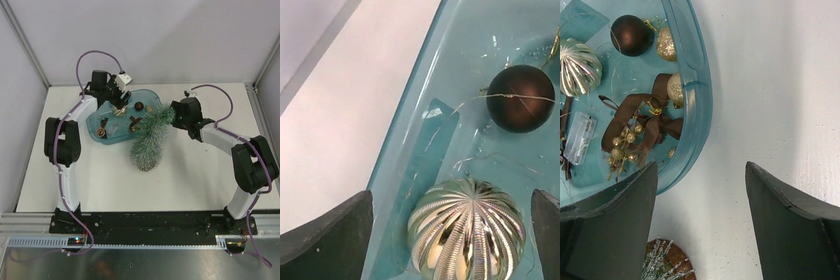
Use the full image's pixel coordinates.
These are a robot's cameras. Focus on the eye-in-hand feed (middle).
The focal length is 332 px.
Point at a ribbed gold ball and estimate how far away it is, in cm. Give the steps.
Location: (466, 236)
Endpoints: (415, 208), (516, 266)
Apparent size = √((516 - 415)² + (266 - 208)²) = 116 px
Real size ≈ 7.1 cm
Distance = focal length · real size / apparent size = 332 · 7.1 / 116 = 20.3 cm
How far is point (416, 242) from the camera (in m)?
0.20
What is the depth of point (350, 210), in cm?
11.7
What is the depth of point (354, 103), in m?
0.30
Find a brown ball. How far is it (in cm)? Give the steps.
Location: (520, 98)
Endpoints: (487, 98), (554, 98)
Apparent size = 554 - 487 = 67 px
Real size ≈ 4.6 cm
Distance = focal length · real size / apparent size = 332 · 4.6 / 67 = 22.8 cm
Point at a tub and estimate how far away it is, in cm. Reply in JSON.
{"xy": [427, 54], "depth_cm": 19.3}
